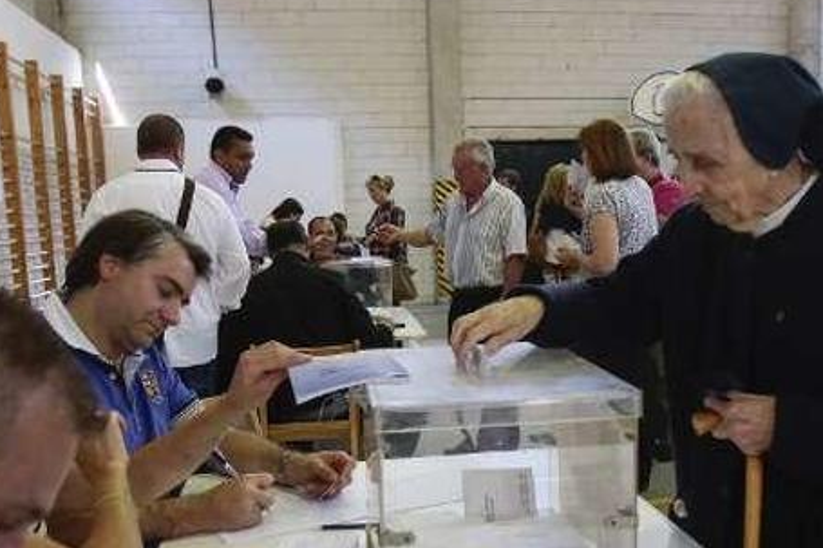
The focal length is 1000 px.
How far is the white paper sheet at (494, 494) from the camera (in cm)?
152.0
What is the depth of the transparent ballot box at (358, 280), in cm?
536.7
